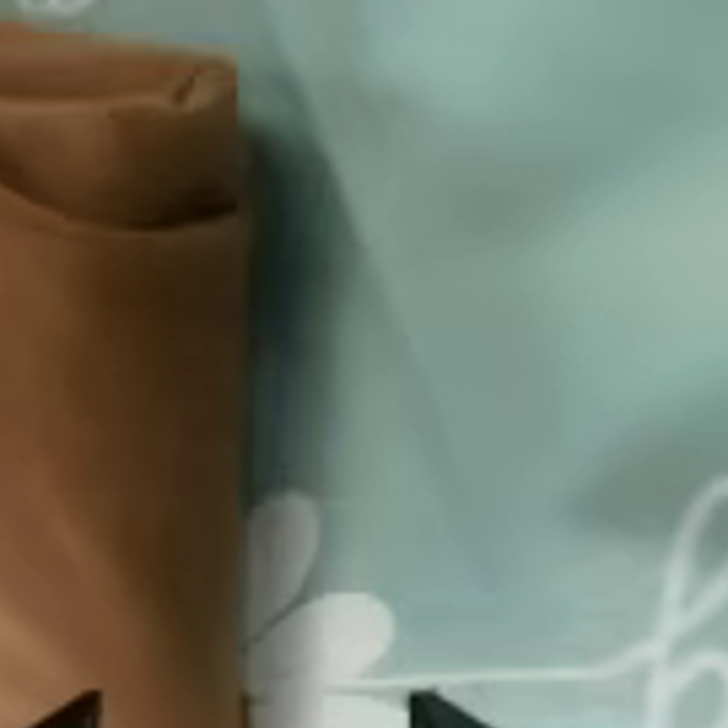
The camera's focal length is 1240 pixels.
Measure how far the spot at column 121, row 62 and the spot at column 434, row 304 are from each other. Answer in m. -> 0.060m
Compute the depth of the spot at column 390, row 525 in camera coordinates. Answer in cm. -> 19.0cm
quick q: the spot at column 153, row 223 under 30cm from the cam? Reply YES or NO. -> YES
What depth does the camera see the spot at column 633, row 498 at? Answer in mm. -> 163mm
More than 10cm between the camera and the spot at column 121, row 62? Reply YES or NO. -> YES
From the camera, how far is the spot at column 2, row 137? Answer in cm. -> 19.1cm
